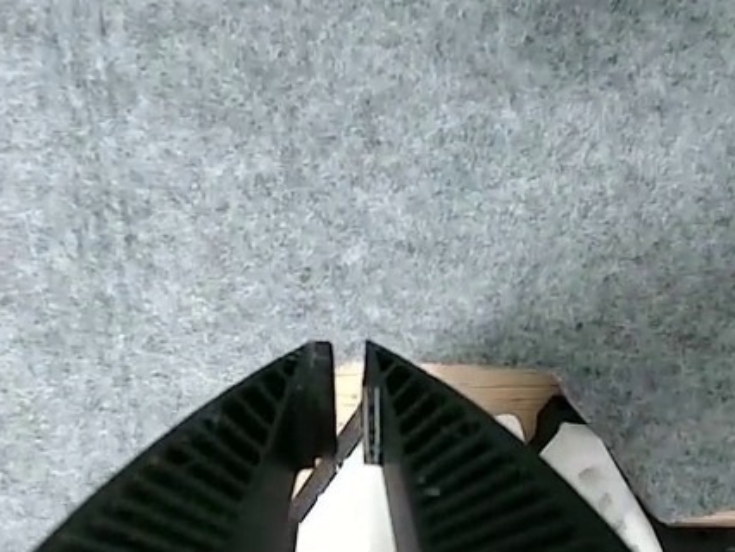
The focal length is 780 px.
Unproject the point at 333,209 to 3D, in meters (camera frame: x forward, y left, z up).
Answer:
(0.205, 0.009, 0.017)

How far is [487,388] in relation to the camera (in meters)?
0.230

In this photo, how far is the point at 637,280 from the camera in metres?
0.214

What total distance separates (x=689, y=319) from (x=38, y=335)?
0.183 m

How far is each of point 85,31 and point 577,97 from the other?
0.393 ft

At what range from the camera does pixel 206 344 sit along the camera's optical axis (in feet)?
0.735

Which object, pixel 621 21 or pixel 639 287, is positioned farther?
pixel 639 287

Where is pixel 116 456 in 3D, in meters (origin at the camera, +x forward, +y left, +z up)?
(0.244, 0.077, -0.055)

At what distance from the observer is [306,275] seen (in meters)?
0.214

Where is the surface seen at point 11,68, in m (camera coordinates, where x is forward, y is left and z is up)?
(0.188, 0.086, 0.050)

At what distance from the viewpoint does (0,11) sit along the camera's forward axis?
18.2 cm

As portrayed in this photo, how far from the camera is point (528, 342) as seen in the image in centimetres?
22.3

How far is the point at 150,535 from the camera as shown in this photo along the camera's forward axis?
8.8 cm

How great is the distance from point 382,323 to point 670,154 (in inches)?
3.46

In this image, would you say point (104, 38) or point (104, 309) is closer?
point (104, 38)

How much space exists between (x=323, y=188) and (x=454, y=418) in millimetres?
105

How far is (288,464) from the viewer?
11.5 cm

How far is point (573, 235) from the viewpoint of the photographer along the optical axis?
20.8 cm

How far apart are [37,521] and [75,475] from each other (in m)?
0.025
